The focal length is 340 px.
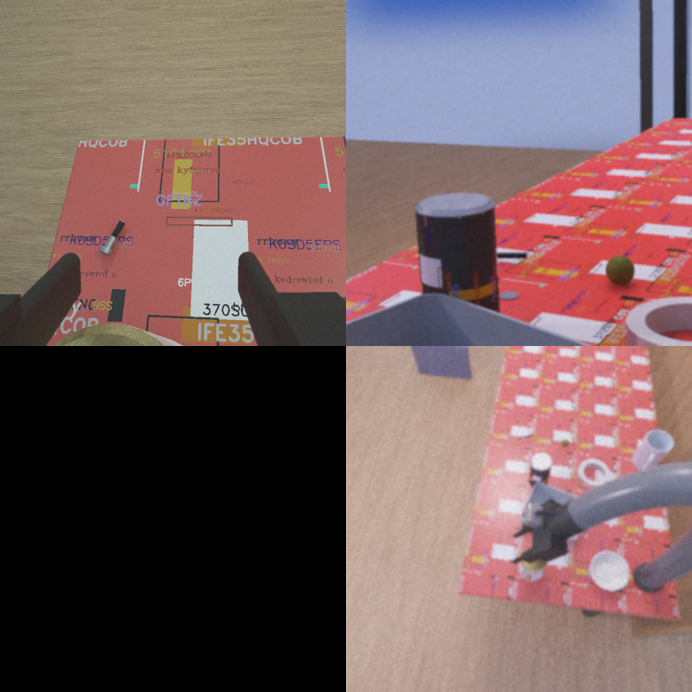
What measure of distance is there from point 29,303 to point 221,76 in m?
1.234

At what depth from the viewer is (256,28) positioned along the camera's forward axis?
4.419 feet

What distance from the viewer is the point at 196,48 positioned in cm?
133.6

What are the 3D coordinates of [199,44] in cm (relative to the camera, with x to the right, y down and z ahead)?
(10.9, -51.5, 134.5)

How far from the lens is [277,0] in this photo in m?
1.410

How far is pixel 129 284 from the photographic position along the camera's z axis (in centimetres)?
25.4

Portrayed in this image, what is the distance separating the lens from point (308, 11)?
53.39 inches

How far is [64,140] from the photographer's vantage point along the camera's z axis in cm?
120.2

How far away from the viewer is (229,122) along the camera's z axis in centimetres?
114.3

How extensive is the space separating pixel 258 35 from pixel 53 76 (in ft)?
2.724

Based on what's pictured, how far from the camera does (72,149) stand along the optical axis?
1178mm

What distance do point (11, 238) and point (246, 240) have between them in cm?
97.1

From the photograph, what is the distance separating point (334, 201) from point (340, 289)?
6.7 centimetres

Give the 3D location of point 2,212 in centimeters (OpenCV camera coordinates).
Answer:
(-53.9, 12.5, 109.5)

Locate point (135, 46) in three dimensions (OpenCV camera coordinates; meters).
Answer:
(-0.150, -0.518, 1.388)

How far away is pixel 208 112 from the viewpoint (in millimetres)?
1174
